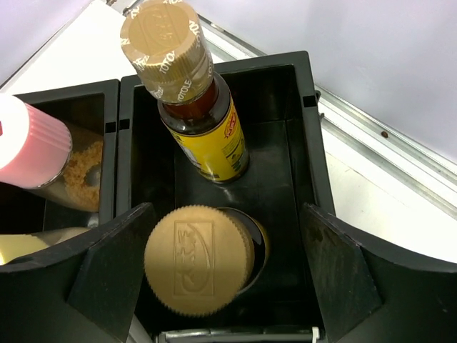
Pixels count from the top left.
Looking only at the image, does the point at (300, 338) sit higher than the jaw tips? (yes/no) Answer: No.
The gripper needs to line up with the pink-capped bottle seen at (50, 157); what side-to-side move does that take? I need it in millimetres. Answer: The lateral offset of the pink-capped bottle seen at (50, 157) from the gripper fingertips is 102 mm to the left.
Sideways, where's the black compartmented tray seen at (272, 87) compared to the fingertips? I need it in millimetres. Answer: The side-to-side move that centers the gripper on the black compartmented tray seen at (272, 87) is 31 mm to the right.
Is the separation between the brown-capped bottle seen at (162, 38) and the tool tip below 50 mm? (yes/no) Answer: No
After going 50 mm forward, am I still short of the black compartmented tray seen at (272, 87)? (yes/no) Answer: Yes
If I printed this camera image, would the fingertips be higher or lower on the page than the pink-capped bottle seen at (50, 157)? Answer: The fingertips are lower in the camera image.
